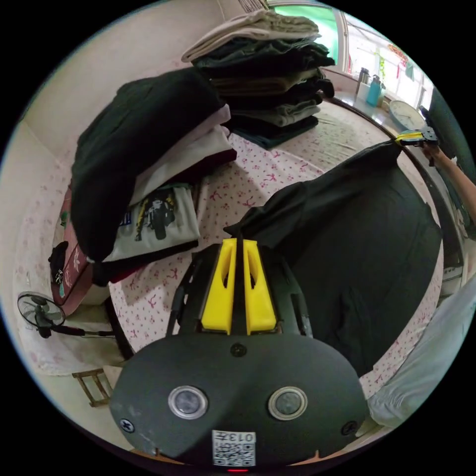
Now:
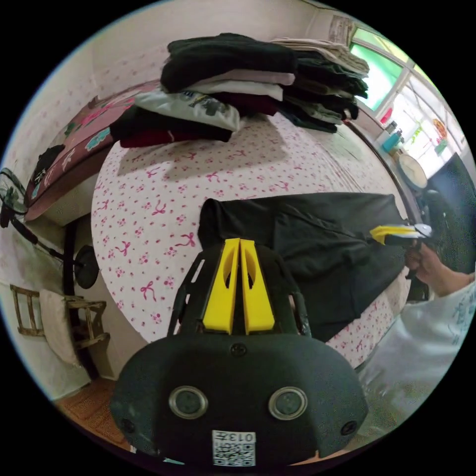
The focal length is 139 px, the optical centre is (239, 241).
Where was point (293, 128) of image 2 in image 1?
[267, 157]
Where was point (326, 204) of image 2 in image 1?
[331, 276]
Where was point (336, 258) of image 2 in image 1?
[345, 337]
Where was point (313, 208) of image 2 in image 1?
[314, 295]
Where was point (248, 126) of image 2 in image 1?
[213, 191]
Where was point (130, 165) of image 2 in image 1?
[131, 294]
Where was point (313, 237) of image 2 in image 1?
[317, 329]
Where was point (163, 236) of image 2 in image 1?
hidden
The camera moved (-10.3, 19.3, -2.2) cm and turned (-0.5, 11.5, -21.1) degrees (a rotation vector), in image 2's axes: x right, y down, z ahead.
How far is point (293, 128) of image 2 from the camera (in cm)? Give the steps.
Match in image 1: (267, 157)
Lens distortion: too large to triangulate
Depth by eye ≈ 37.1 cm
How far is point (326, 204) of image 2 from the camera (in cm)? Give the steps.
Match in image 1: (331, 276)
Lens distortion: too large to triangulate
Depth by eye ≈ 26.8 cm
